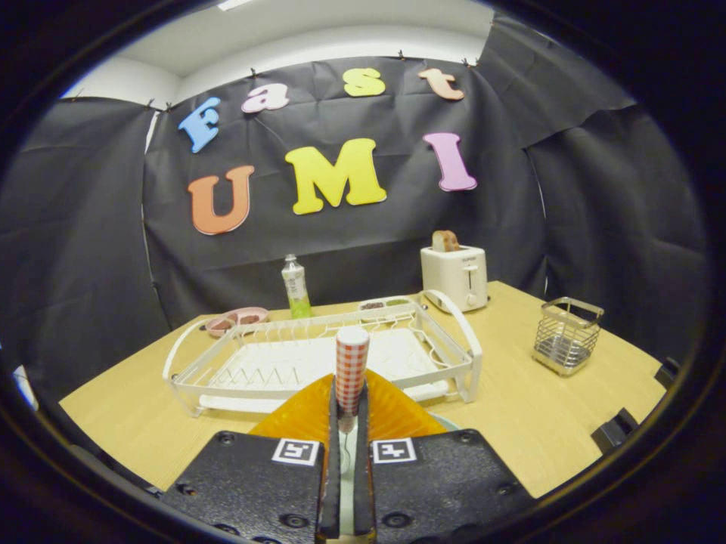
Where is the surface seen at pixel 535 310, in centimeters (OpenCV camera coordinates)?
(44.2, 10.6, 50.0)

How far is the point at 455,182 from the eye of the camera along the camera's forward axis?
0.872 meters

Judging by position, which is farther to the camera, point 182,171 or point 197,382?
point 182,171

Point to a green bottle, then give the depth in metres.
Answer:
(296,288), 0.624 metres

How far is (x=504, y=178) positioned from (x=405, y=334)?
91.3 centimetres

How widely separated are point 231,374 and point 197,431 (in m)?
0.153

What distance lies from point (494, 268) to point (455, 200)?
364 mm

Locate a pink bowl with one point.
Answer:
(238, 320)

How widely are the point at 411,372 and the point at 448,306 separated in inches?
4.97

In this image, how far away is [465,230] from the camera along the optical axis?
2.985ft

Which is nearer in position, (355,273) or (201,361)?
(201,361)

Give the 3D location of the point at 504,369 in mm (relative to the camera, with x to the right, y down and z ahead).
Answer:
(228, 173, 308)

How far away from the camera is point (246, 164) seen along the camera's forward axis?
812mm

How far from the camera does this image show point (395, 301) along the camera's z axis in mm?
734

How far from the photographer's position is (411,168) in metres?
0.867

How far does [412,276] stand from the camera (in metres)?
0.907

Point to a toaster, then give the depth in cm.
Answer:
[455, 275], 55.0 cm

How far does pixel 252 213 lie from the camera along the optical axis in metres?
0.842

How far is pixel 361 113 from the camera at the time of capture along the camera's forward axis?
0.824m
